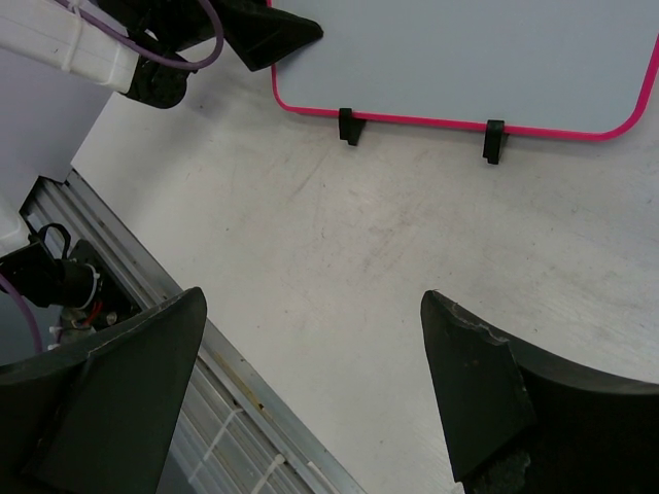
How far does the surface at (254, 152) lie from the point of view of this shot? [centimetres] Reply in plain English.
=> It's roughly 50.3 centimeters from the lens.
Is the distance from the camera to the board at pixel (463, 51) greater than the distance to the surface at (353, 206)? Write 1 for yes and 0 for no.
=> 0
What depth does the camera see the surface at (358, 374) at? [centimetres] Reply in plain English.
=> Roughly 36.5 centimeters.
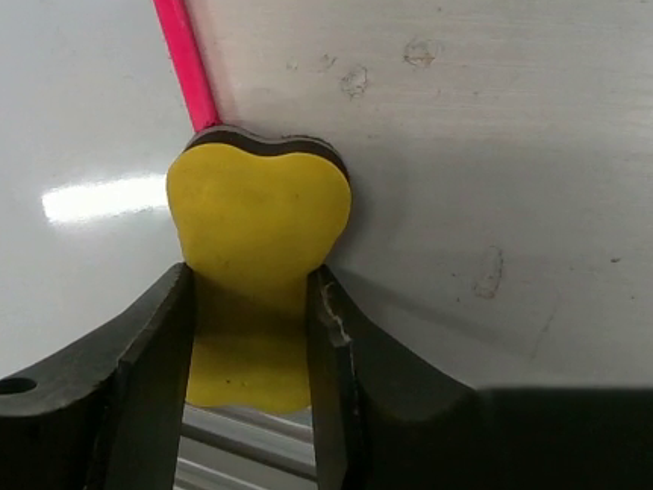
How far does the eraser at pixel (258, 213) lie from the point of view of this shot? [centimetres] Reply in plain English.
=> It's roughly 12.8 centimeters from the lens.
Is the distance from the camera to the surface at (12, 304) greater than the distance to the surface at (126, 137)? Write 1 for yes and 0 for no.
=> 1
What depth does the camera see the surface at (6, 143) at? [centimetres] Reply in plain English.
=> Roughly 18.0 centimeters.
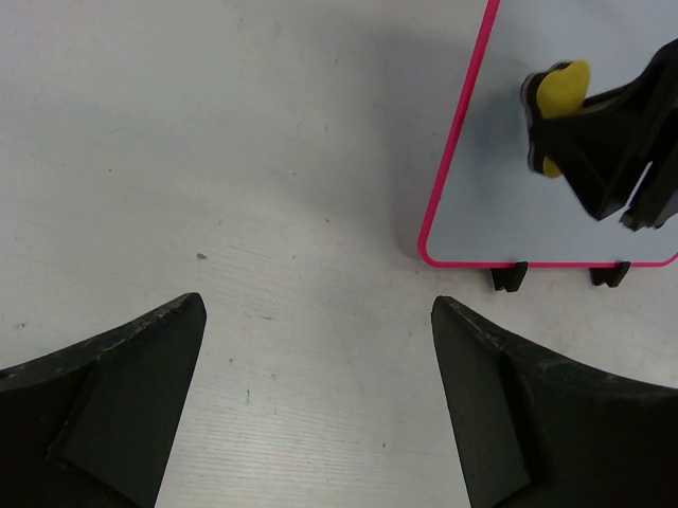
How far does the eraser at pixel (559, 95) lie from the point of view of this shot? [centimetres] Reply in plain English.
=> It's roughly 26.2 centimeters from the lens.
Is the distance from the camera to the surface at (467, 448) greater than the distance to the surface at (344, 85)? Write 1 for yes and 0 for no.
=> 0
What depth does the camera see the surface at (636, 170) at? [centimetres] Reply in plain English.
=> Roughly 21.2 centimeters.
